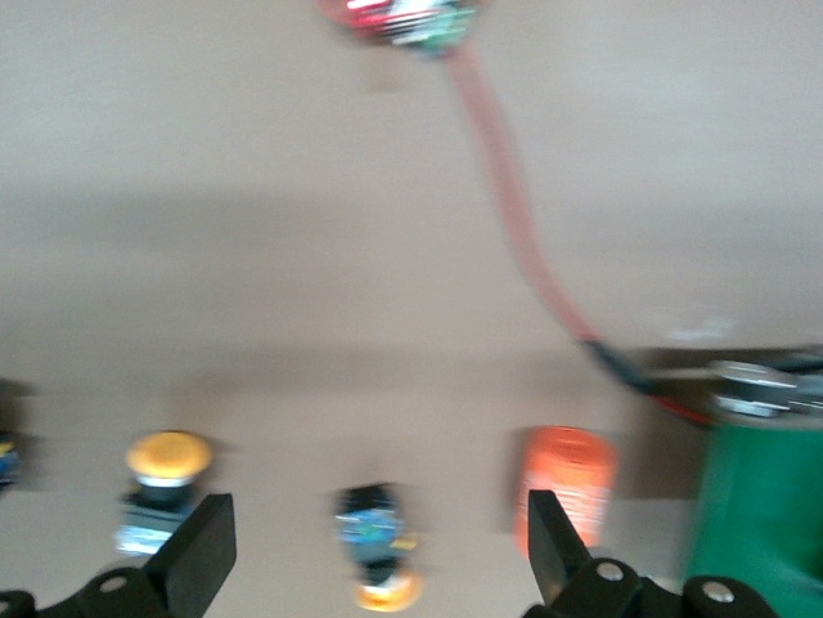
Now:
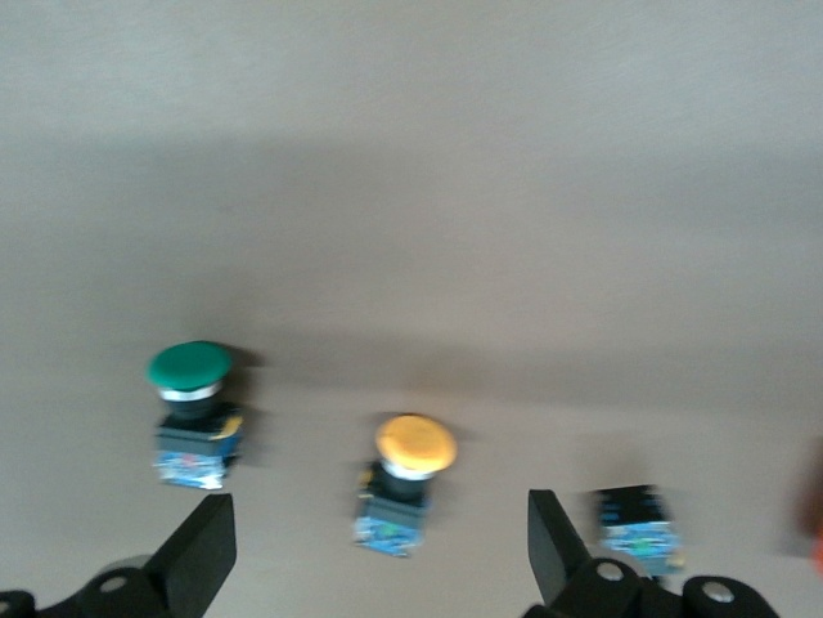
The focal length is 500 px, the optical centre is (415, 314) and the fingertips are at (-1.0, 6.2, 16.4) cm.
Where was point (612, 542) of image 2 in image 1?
[348, 531]
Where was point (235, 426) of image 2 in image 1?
[5, 452]
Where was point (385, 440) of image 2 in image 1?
[138, 454]
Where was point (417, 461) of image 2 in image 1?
[164, 469]
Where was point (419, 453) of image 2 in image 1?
[168, 463]
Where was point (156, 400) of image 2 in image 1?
out of view
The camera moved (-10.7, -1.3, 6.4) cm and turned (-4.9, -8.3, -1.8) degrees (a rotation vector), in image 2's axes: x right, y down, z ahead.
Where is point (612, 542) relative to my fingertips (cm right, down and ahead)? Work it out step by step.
Match in image 1: (348, 531)
Lens distortion: small
Corrected for the turn = (348, 531) rotated by (4.9, 8.3, 1.8) degrees = (416, 479)
Disparity in x = 416 - 612 = -196 px
Pixels from centre = 416 - 415 = 1 px
Depth = (focal length * move right - pixels from centre * move ahead) / disparity = (500 * (-10.7) - 1 * 6.4) / (-196) = (-5350 - 6.4) / (-196) = -5356.4 / (-196) = 27.3 cm
Right of the camera ~ 10.9 cm
Down from the camera ~ 12.6 cm
Offset = (right, down, depth) - fingertips = (10.9, 12.6, 27.3) - (-1.0, 6.2, 16.4) = (11.9, 6.4, 10.9) cm
Between the fingers? no
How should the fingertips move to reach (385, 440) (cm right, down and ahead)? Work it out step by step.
Match in image 1: (138, 454)
Lens distortion: small
Corrected for the turn = (138, 454) rotated by (4.9, 8.3, 1.8) degrees = (227, 394)
Disparity in x = 227 - 385 = -158 px
Pixels from centre = 227 - 415 = -188 px
Depth = (focal length * move right - pixels from centre * move ahead) / disparity = (500 * (-10.7) - (-188) * 6.4) / (-158) = (-5350 - (-1203.2)) / (-158) = -4146.8 / (-158) = 26.2 cm
Right of the camera = (x - centre x) * depth / focal length = (385 - 415) * 26.2 / 500 = -1.6 cm
Down from the camera = (y - centre y) * depth / focal length = (440 - 314) * 26.2 / 500 = 6.6 cm
Offset = (right, down, depth) - fingertips = (-1.6, 6.6, 26.2) - (-1.0, 6.2, 16.4) = (-0.6, 0.4, 9.8) cm
Between the fingers? no
